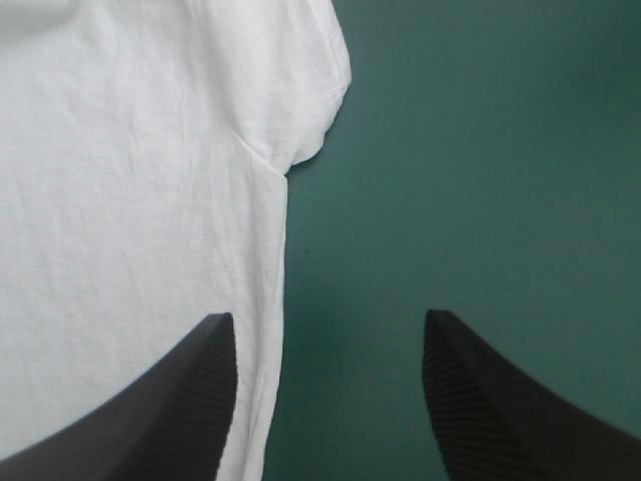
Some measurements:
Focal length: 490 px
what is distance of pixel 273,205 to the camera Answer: 28.5 centimetres
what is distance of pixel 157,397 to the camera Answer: 8.2 centimetres
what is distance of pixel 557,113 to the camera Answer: 30.9 centimetres
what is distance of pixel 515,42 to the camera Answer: 31.4 centimetres
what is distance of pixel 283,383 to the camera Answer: 27.1 centimetres
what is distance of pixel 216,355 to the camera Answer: 10.3 centimetres
